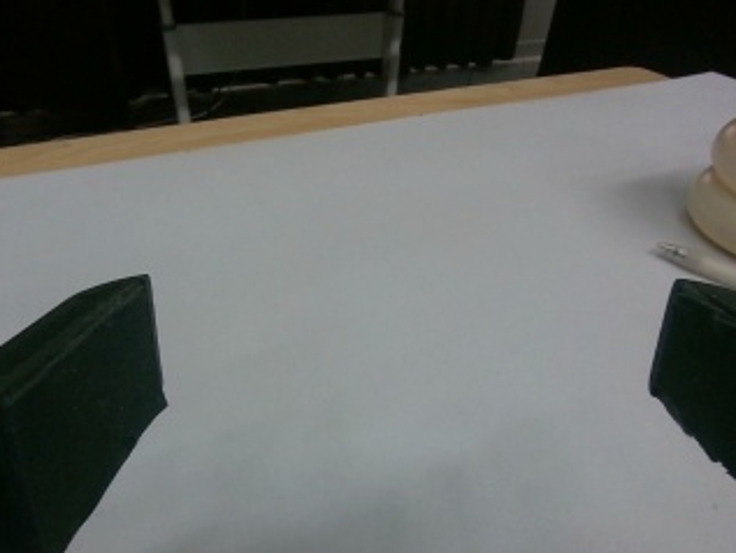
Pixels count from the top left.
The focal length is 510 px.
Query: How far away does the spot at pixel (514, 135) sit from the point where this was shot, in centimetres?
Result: 42.0
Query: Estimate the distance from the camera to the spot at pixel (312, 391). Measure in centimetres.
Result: 20.6
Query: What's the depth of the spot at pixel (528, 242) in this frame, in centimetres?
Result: 29.9
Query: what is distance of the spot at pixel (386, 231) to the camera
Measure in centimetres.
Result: 30.0
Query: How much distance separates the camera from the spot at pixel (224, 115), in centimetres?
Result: 187.6
